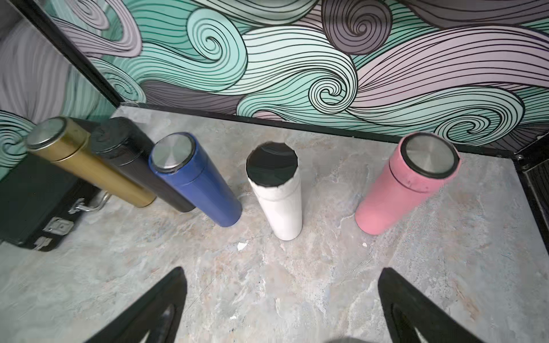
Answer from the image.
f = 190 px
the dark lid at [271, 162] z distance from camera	21.9 centimetres
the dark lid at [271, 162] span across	5.9 centimetres
